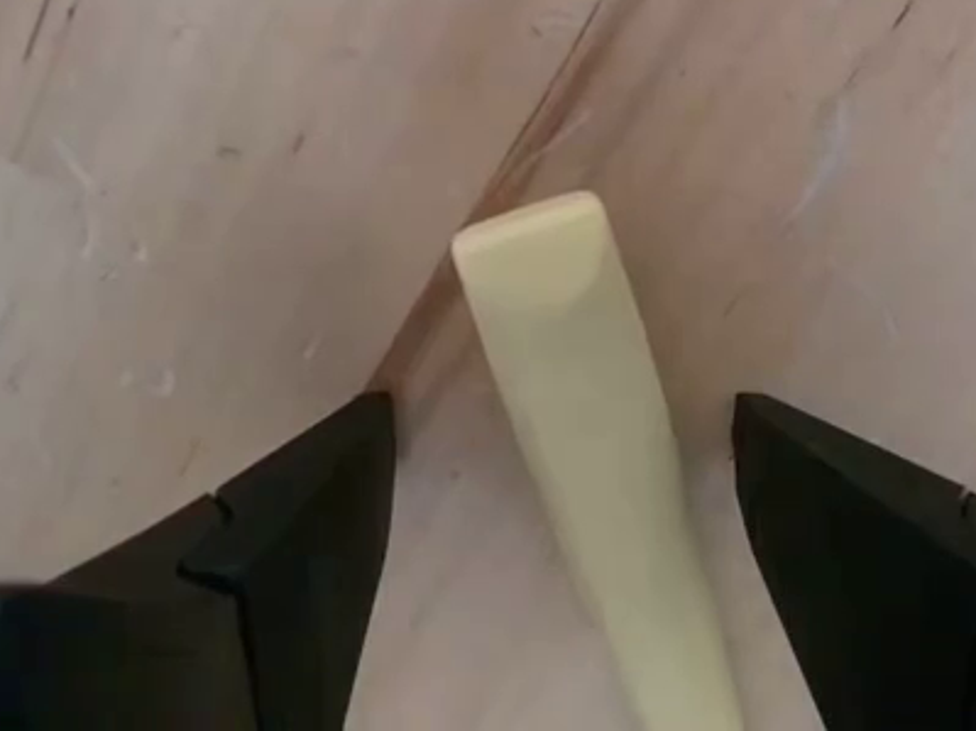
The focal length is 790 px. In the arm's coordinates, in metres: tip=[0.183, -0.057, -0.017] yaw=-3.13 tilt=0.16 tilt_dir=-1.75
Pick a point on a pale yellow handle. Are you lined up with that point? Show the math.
Pale yellow handle: pixel (588, 438)
Spot straight below the gripper: (568, 435)
Offset right in the picture ~ 0.001 m
Offset up in the picture ~ 0.004 m
Picture right, in the arm's axes = (cos(yaw), sin(yaw)) = (cos(-3.13), sin(-3.13)) = (-1.000, -0.012)
Picture up, in the arm's axes = (-sin(yaw), cos(yaw)) = (0.012, -1.000)
Move = offset right * picture right + offset up * picture up = 0.001 * (-1.000, -0.012) + 0.004 * (0.012, -1.000) = (-0.001, -0.004) m
Target = tip + move = (0.183, -0.057) + (-0.001, -0.004) = (0.182, -0.061) m
Length of the move = sqrt((-0.001)**2 + (-0.004)**2) = 0.004 m
Lined up (within 0.02 m)? 0.004 < 0.02, so yes
